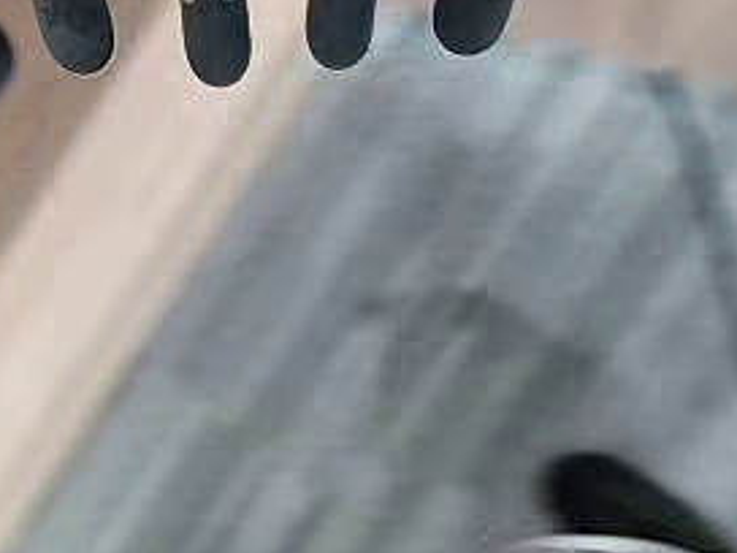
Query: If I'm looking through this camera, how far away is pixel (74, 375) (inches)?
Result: around 25.6 in
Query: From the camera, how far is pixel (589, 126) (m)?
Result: around 0.679 m
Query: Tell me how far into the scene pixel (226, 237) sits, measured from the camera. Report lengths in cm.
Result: around 71.6 cm
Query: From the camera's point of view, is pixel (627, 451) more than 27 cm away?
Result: yes
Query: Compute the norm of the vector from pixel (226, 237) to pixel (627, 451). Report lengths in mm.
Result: around 338 mm
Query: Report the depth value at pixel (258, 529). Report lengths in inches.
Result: around 26.0 in
